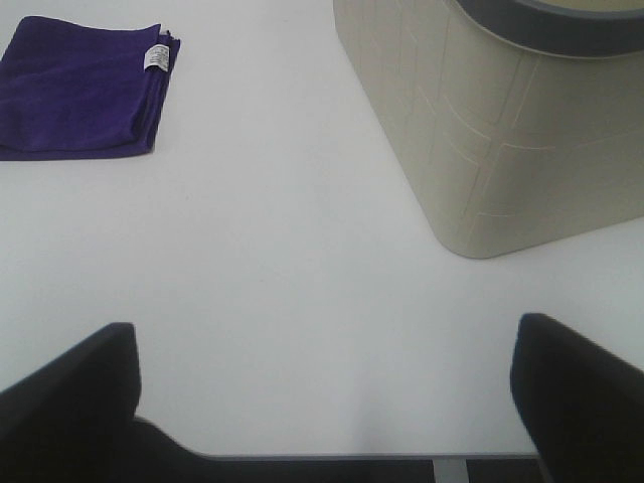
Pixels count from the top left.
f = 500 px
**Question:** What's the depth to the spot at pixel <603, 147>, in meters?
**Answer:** 0.269 m

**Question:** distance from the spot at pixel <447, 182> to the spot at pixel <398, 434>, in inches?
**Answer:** 6.3 in

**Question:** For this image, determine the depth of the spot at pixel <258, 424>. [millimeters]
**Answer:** 320 mm

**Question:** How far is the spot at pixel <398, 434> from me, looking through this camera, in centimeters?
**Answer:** 31.4 cm

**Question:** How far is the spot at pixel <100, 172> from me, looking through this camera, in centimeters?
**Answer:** 43.1 cm

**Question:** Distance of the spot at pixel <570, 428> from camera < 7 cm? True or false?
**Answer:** false

